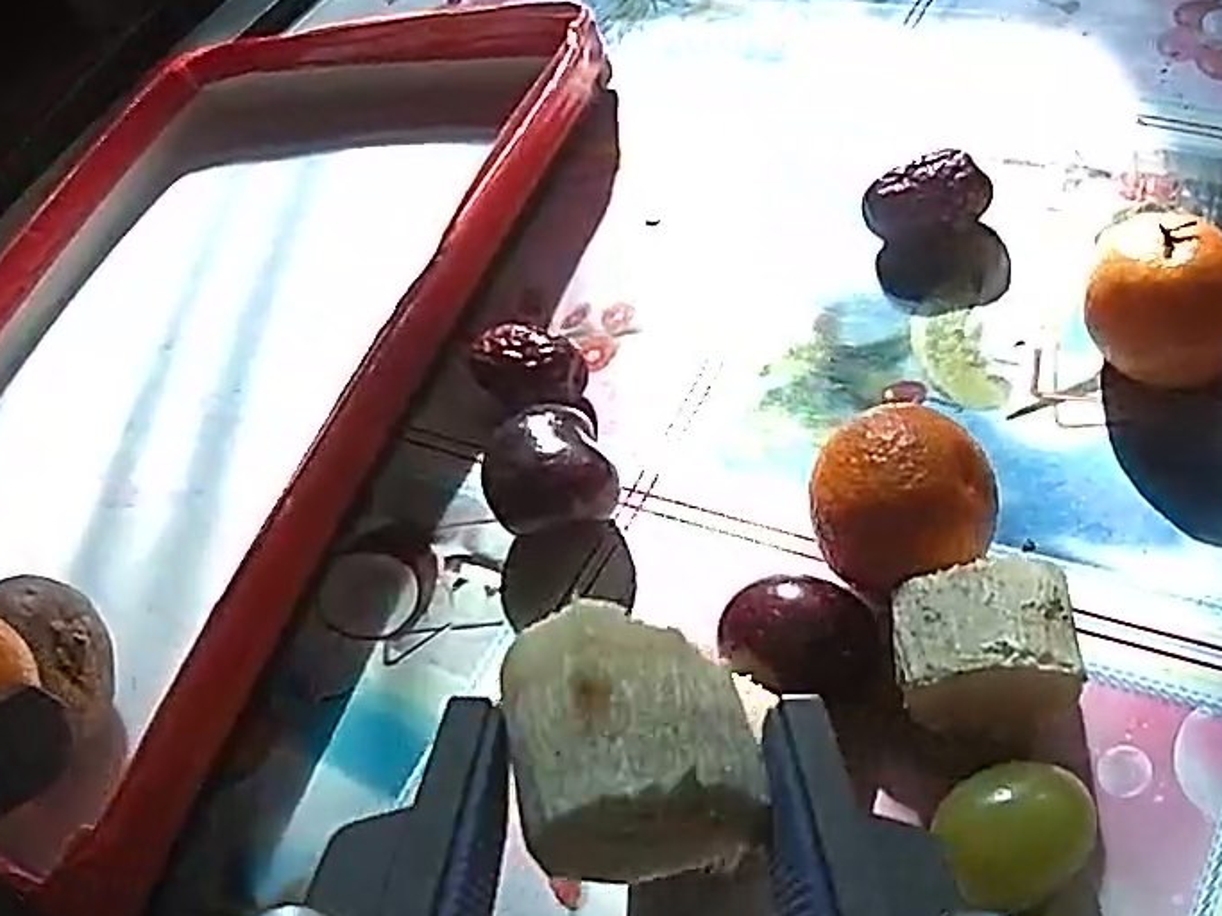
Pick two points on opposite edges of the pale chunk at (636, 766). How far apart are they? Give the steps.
Actual size ≈ 3.1 cm
Edges: (610, 603), (655, 876)
Size in pixels = √((655 - 610)² + (876 - 603)²) = 277 px
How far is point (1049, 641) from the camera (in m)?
0.16
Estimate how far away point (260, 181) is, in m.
0.38
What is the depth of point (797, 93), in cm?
31.4
